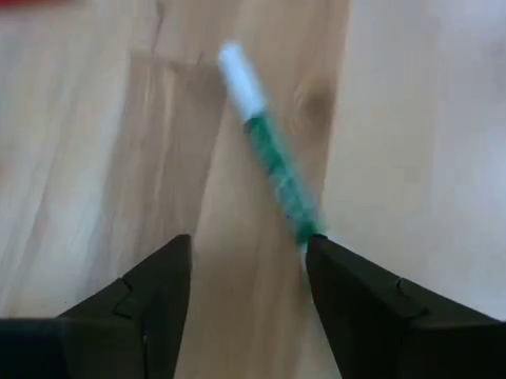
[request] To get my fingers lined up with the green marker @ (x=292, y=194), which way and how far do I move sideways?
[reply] 1.6 centimeters to the right
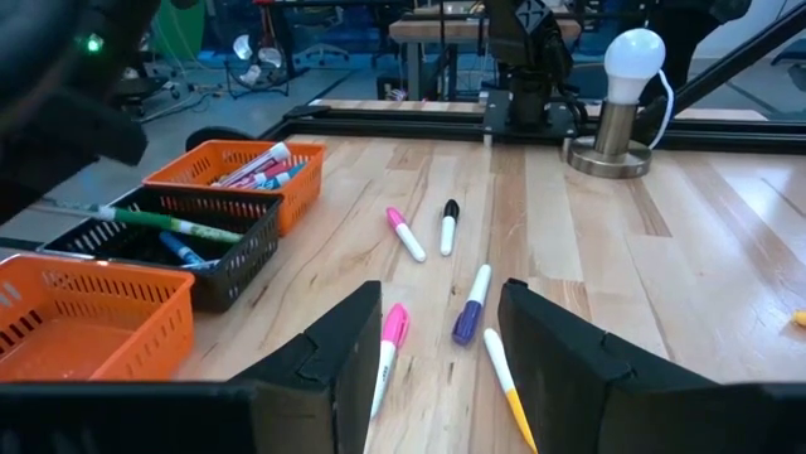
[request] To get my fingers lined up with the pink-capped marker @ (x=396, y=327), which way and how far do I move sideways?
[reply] 1.7 centimeters to the left
